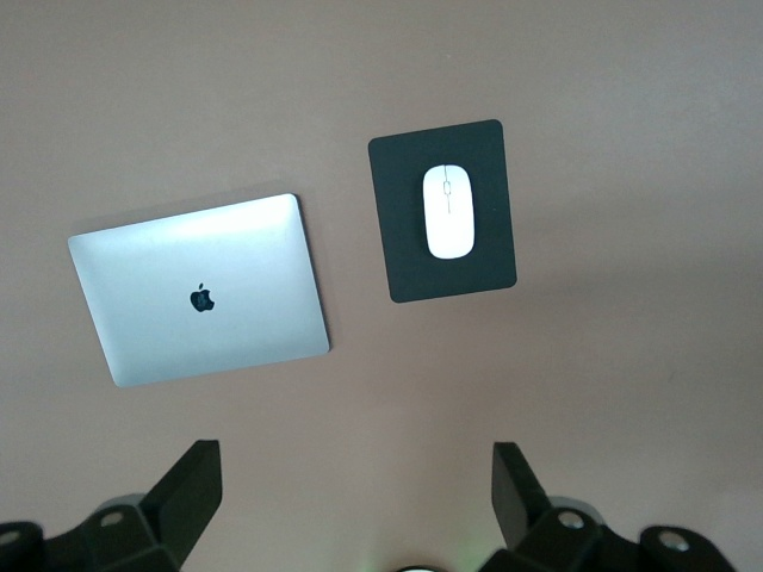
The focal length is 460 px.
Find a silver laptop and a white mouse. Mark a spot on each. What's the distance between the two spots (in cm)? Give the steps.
Silver laptop: at (199, 292), depth ≈ 59.8 cm
White mouse: at (448, 207), depth ≈ 55.3 cm
Offset in the image plane ≈ 33.3 cm
Depth offset = 59.8 − 55.3 = 4.5 cm
Distance = √(offset in the image plane² + depth offset²) = √(33.3² + 4.5²) = 33.6 cm
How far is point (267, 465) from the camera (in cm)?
65.9
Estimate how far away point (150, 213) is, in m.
0.587
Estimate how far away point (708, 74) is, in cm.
53.9
